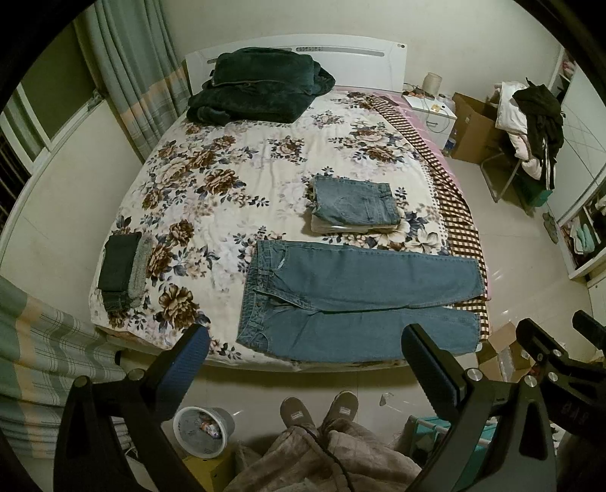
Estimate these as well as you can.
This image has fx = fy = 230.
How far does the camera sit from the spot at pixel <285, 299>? 70.4cm
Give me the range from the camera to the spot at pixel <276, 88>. 110.4cm
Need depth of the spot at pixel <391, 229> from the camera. 79.7cm
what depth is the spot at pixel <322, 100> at 129.6cm
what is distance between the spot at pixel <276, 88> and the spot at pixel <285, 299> 120.3cm
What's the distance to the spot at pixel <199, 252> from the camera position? 78.3cm
